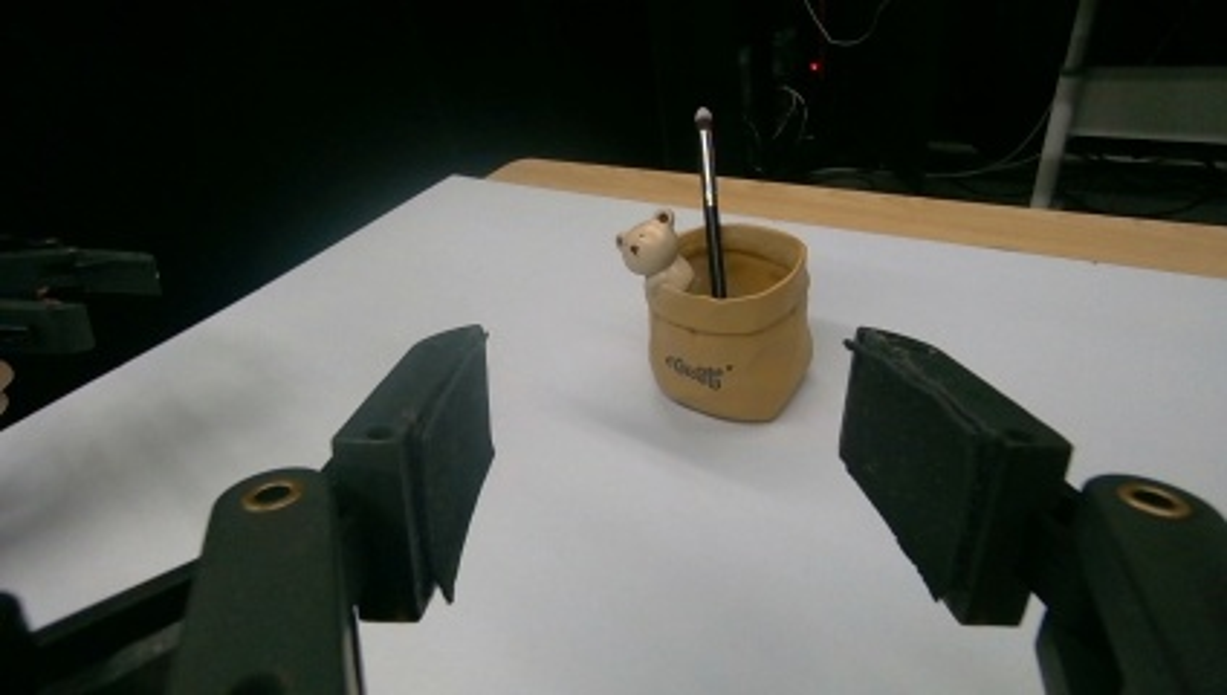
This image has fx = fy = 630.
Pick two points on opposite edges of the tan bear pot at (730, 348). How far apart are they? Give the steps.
Physical span: about 10.0 cm
Edge pixels: (730, 224), (730, 418)
Span in pixels = 418 - 224 = 194 px
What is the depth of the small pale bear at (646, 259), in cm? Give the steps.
Physical span: about 2.2 cm
Edge pixels: (629, 266), (675, 249)
Span in pixels = sqrt((675 - 629)^2 + (266 - 249)^2) = 49 px
Distance from the camera = focal length * physical span / span in pixels = 630 * 2.2 / 49 = 28.3 cm
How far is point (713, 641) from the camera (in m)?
0.235
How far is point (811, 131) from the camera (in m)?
1.926
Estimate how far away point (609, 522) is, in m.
0.289
